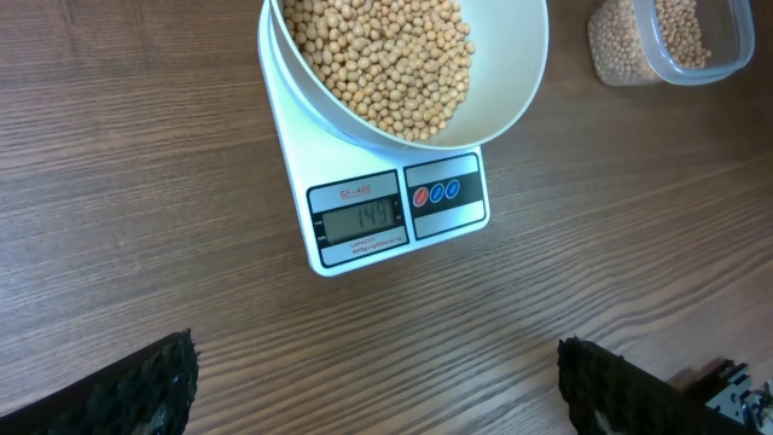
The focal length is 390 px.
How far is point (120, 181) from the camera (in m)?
0.232
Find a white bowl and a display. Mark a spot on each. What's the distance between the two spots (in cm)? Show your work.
White bowl: at (509, 22), depth: about 25.6 cm
Display: at (355, 221), depth: about 27.0 cm
Offset across the image: about 16.6 cm
Depth offset = 27.0 - 25.6 = 1.4 cm
Straight-line distance = sqrt(offset across the image^2 + depth offset^2) = sqrt(16.6^2 + 1.4^2) = 16.7 cm
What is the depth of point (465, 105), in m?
0.265
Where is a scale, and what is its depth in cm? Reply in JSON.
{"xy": [388, 201], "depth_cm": 27.9}
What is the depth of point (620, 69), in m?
0.373
